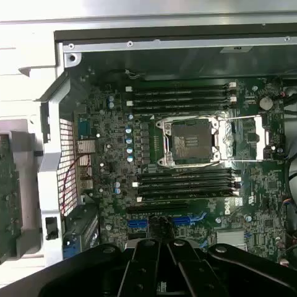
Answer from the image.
Please give distance of the greenish card located at (4, 192) from the spot at (200, 169).
(A) 3.8 centimeters (B) 7.3 centimeters (C) 14.0 centimeters (D) 26.8 centimeters
=> D
What's the distance to the CPU socket located at (189, 141) from the camera position?
(A) 8.4 centimeters (B) 22.1 centimeters (C) 13.7 centimeters (D) 35.7 centimeters
=> D
Judging by depth only, is the spot at (68, 84) nearer to the viewer than the greenish card located at (4, 192)?
(A) No (B) Yes
=> B
Say the depth of the motherboard located at (199, 155).
(A) 35.8 centimeters (B) 71.9 centimeters
=> A
For this image, determine the depth of the spot at (53, 220).
(A) 11.8 centimeters (B) 3.7 centimeters (C) 6.6 centimeters (D) 20.9 centimeters
=> D
depth from camera for the spot at (275, 62)
(A) 28.7 centimeters (B) 16.3 centimeters (C) 88.8 centimeters (D) 50.5 centimeters
=> A
Depth of the spot at (255, 172) from the viewer?
(A) 140.9 centimeters (B) 57.0 centimeters (C) 36.3 centimeters (D) 89.7 centimeters
=> C
what's the real distance the motherboard located at (199, 155) to the CPU socket located at (189, 141)
[centimeters]
=> 2.5 centimeters
